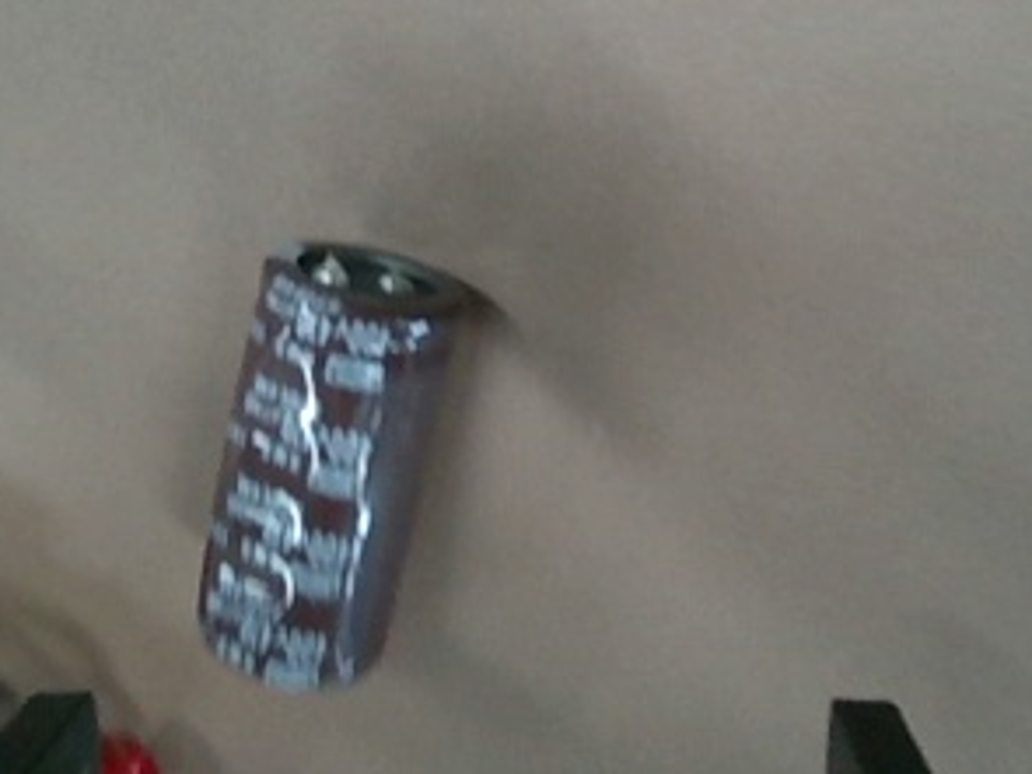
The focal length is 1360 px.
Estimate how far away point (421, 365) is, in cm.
19.1
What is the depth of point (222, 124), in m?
0.211
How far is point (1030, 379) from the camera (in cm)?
19.9
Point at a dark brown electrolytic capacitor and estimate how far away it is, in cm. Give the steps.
Position in the image: (351, 334)
Edges: (267, 680), (376, 248)
Size in the image = √((376 - 267)² + (680 - 248)²) = 446 px
Real size ≈ 6.5 cm
Distance from the camera = focal length · real size / size in the image = 1360 · 6.5 / 446 = 19.8 cm
